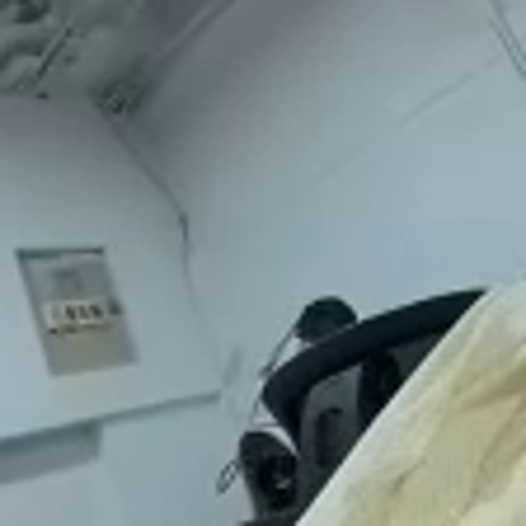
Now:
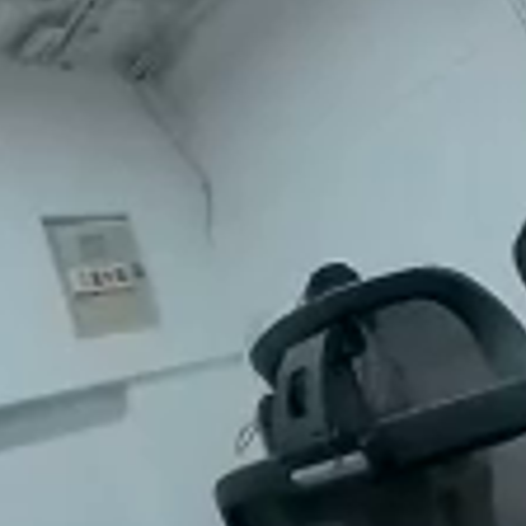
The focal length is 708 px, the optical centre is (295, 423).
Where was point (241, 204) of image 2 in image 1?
[220, 239]
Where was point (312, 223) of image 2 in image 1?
[294, 257]
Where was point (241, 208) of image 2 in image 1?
[220, 243]
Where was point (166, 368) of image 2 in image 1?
[142, 406]
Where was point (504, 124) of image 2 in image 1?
[491, 156]
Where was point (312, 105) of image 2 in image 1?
[293, 138]
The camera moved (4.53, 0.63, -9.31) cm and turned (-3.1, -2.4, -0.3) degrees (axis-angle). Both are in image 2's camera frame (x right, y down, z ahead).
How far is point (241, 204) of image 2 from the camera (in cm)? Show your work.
Same point in image 1: (220, 239)
Lens distortion: too large to triangulate
Depth by eye ≈ 329.3 cm
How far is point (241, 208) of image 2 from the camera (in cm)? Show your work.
Same point in image 1: (220, 243)
Lens distortion: small
Without the rotation = (220, 243) rotated by (3.1, 2.4, 0.3) degrees = (250, 202)
Shift in x = 250 - 241 = 9 px, too small to triangulate
Depth by eye ≈ 330.1 cm
